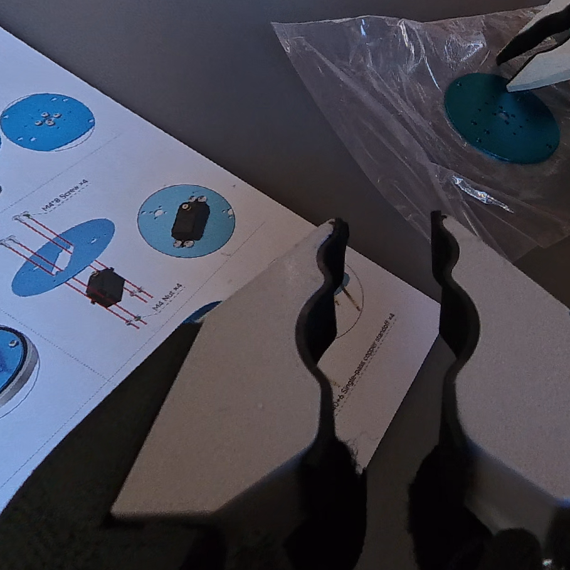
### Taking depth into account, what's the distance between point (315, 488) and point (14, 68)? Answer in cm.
About 26.9 cm

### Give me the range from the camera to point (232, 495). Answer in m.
About 0.069 m

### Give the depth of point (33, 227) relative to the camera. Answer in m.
About 0.229 m

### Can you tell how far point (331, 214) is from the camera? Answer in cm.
About 24.8 cm

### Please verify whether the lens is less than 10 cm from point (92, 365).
Nope

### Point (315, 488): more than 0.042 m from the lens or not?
Yep

